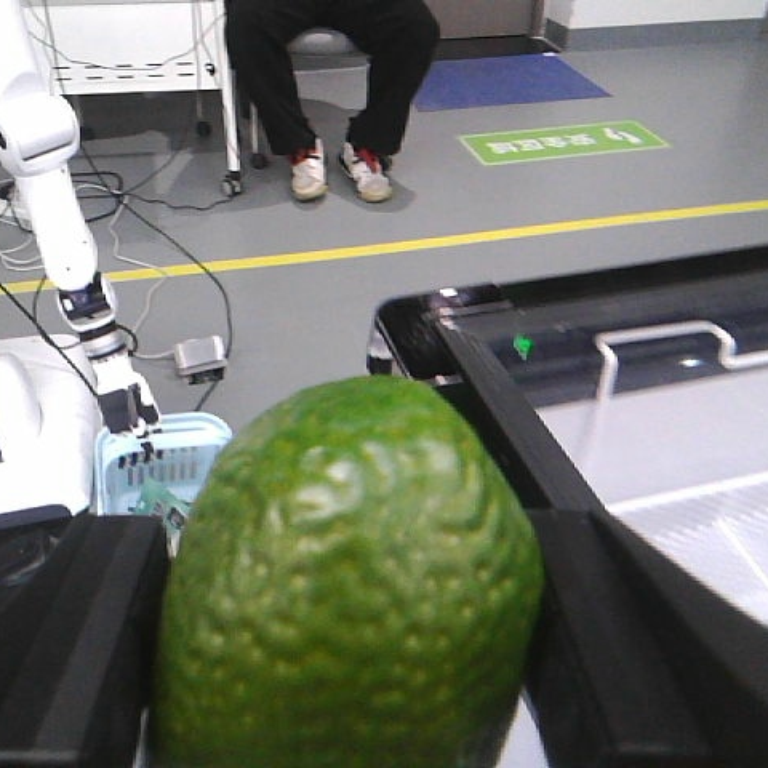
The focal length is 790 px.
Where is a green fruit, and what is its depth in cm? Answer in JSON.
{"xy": [352, 592], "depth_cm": 9.0}
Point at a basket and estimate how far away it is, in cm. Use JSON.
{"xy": [186, 440], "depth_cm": 128.3}
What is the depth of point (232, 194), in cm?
283.7
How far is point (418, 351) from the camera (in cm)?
59.8
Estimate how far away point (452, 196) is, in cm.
285.5
